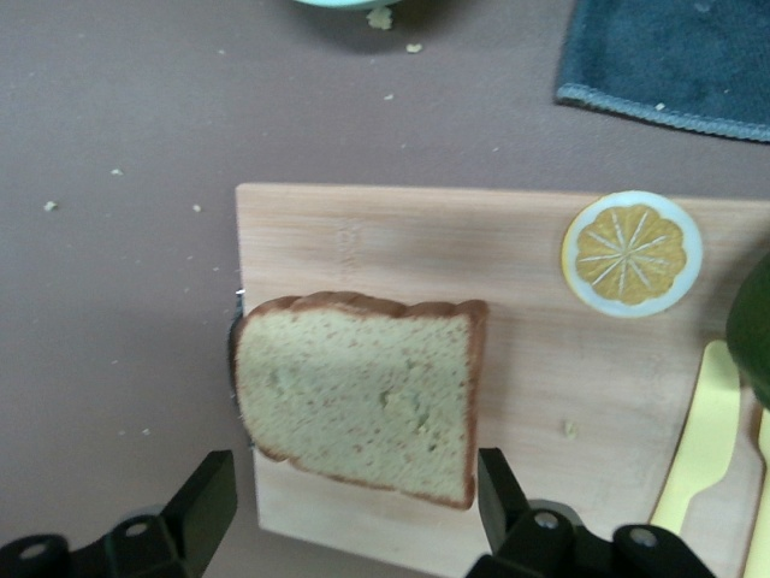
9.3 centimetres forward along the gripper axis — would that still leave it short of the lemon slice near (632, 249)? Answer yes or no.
no

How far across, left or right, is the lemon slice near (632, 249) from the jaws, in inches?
right by 4.8 inches

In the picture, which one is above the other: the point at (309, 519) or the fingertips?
the fingertips

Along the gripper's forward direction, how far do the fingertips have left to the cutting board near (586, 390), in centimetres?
7.1 centimetres

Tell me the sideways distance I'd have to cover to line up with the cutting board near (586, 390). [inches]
right by 4.4 inches

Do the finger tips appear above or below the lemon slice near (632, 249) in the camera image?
below

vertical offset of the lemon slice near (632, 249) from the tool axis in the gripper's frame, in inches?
up by 2.9 inches

